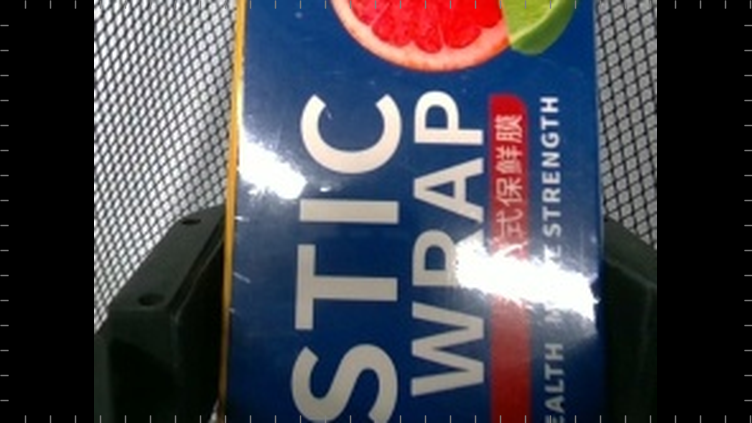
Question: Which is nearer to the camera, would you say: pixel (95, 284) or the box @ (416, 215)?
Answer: box @ (416, 215)

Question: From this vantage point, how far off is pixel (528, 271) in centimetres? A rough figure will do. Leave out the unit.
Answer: 8

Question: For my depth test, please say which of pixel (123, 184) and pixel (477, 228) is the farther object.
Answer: pixel (123, 184)

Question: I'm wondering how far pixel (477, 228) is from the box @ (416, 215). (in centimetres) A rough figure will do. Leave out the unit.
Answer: 1

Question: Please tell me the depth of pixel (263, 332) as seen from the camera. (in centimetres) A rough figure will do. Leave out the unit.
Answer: 8

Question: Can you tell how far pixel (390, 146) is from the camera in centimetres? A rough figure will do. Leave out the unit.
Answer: 8

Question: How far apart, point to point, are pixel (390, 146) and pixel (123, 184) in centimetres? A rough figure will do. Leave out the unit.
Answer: 16

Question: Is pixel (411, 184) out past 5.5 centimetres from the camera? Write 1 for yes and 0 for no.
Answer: 1

